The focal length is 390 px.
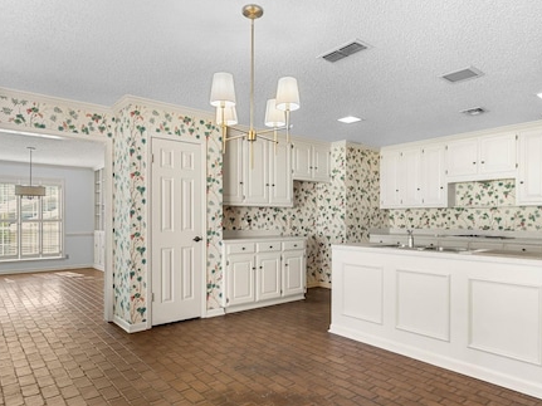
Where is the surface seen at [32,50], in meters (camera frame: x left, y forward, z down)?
(1.81, 3.04, -1.14)

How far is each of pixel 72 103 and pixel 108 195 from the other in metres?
1.06

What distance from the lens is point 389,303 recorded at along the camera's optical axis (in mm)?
3506

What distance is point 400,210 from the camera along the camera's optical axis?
7030 mm

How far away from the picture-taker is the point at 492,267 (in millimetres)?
2850

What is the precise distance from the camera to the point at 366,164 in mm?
6751

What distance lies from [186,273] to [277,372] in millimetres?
2005

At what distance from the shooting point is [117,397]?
101 inches

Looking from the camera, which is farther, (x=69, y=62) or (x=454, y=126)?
(x=454, y=126)

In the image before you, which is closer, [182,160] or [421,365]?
[421,365]

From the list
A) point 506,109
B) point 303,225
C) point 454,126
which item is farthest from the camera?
point 303,225

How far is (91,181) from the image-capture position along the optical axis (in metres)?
9.55

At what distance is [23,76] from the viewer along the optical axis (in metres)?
3.55

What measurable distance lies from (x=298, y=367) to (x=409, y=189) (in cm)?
434

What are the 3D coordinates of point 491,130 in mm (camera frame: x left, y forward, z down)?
(-3133, 5550, -1024)

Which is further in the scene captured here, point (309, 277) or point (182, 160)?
point (309, 277)

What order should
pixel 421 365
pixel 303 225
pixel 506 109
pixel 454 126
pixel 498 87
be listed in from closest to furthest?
pixel 421 365 → pixel 498 87 → pixel 506 109 → pixel 454 126 → pixel 303 225

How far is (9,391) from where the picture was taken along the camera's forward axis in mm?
2672

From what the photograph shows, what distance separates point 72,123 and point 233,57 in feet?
7.41

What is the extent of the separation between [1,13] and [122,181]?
2.10m

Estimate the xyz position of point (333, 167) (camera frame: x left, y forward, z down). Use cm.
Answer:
(-107, 658, -58)

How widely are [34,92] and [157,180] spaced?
145 centimetres

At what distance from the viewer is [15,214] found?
860 centimetres
